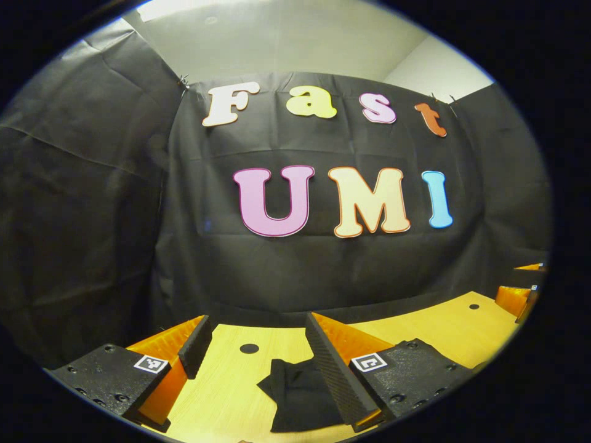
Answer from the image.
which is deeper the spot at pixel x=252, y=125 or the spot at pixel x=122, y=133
spot at pixel x=252, y=125

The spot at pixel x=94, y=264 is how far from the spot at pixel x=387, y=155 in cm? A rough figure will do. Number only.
110

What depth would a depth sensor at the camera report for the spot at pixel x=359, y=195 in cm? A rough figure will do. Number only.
72

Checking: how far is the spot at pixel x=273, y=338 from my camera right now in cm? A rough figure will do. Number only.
46

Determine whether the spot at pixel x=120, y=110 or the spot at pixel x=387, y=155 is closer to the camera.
spot at pixel x=120, y=110

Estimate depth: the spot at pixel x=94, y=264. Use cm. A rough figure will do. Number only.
27

